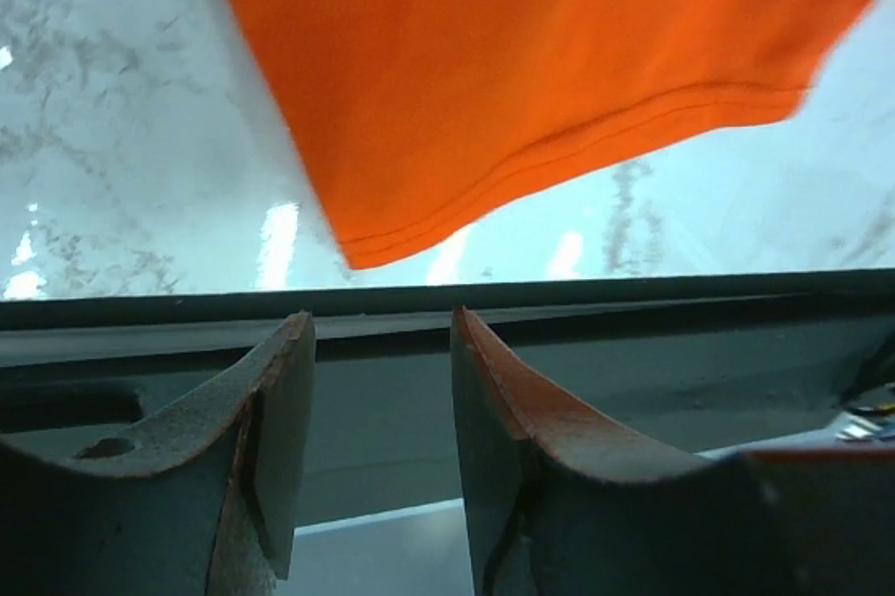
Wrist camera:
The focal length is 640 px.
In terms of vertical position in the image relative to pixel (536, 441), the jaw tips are further up.
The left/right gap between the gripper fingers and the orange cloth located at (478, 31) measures 2 centimeters right.
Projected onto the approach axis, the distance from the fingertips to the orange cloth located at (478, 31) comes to 5 centimeters.
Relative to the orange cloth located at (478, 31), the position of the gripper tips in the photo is lower.
